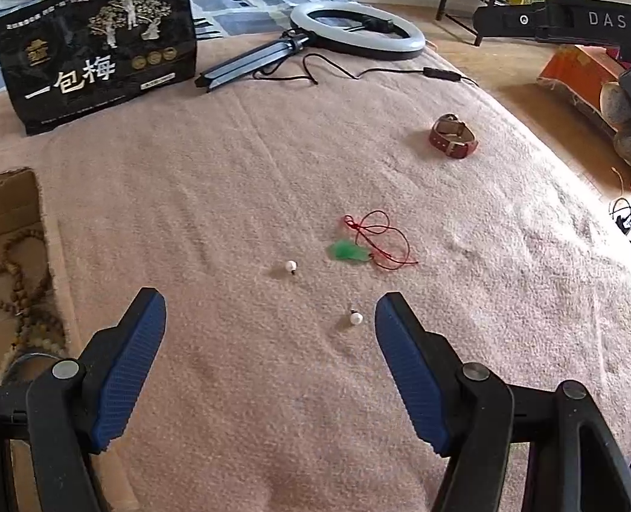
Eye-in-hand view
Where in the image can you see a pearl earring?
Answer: (355, 318)
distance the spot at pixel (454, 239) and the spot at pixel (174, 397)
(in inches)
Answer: That's roughly 10.7 in.
